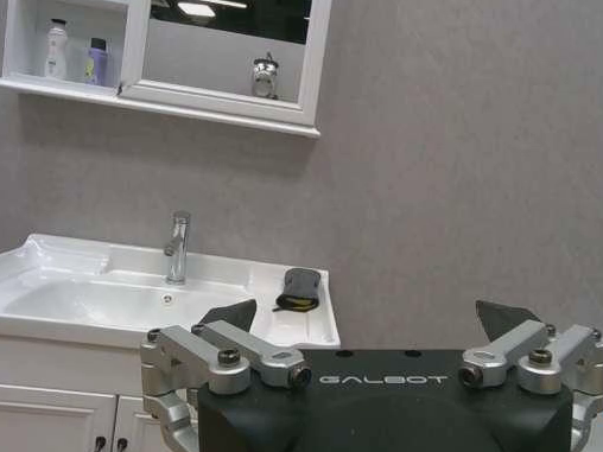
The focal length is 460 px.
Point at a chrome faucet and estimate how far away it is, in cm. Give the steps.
Pixel: (175, 249)
Endpoints: (173, 284), (179, 212)
Apparent span = √((179 − 173)² + (284 − 212)²) = 72 px
True span ≈ 18.7 cm
Distance = focal length × true span / apparent span = 460 × 18.7 / 72 = 119.5 cm
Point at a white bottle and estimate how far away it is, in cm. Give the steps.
Pixel: (56, 65)
Endpoints: (55, 19), (55, 77)
Apparent span = 77 − 19 = 58 px
True span ≈ 13.7 cm
Distance = focal length × true span / apparent span = 460 × 13.7 / 58 = 108.7 cm
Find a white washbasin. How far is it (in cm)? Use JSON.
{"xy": [63, 288], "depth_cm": 106.6}
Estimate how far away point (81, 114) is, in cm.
118.3
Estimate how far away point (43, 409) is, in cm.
81.6
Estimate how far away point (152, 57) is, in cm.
111.3
